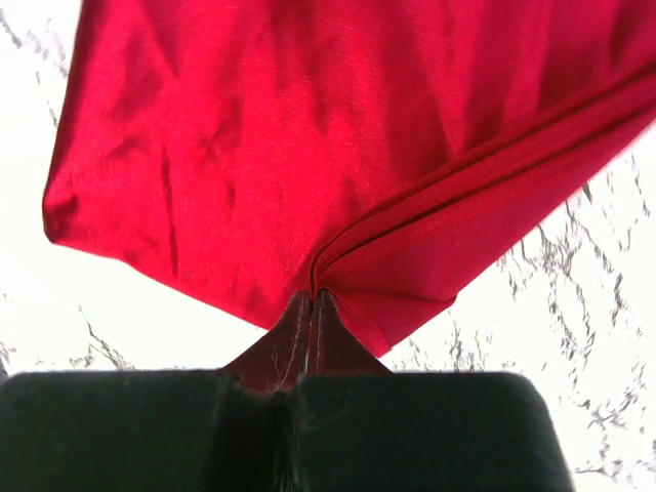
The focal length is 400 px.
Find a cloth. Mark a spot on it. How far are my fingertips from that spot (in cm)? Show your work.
Where the fingertips would meet: at (314, 301), depth ≈ 14.9 cm
Cloth: at (258, 151), depth ≈ 17.0 cm
Ahead = object depth - fingertip depth = 17.0 - 14.9 = 2.1 cm
Right of the fingertips ≈ -2.4 cm
Down from the fingertips ≈ -6.1 cm
Total distance = √(ahead² + right² + down²) = √(2.1² + (-2.4)² + (-6.1)²) = 6.9 cm
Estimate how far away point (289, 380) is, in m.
0.072
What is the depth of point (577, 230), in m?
0.165
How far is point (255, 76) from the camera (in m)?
0.161
